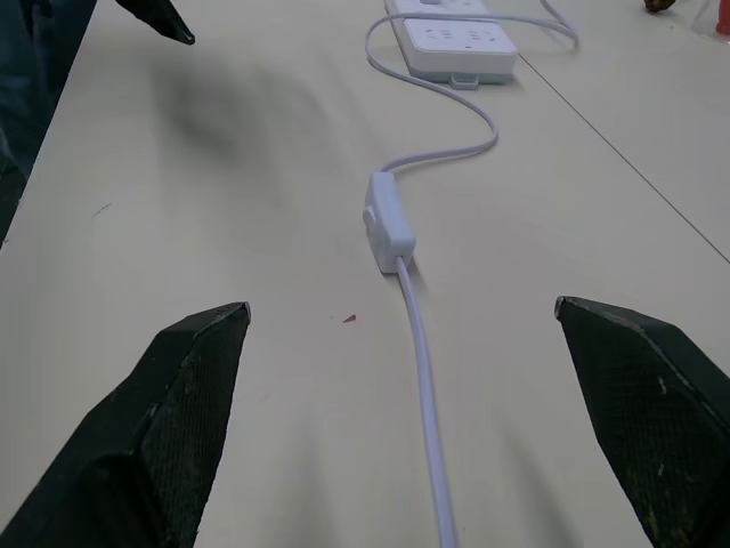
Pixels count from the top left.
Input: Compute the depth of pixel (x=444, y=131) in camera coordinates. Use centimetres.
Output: 32.8 centimetres
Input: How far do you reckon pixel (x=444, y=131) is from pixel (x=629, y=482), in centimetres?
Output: 28.8 centimetres
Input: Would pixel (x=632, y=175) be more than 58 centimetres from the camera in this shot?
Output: No
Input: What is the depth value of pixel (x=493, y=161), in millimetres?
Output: 310 millimetres
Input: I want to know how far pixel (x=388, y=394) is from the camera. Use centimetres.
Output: 19.0 centimetres
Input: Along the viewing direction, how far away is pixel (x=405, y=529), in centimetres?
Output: 15.7 centimetres
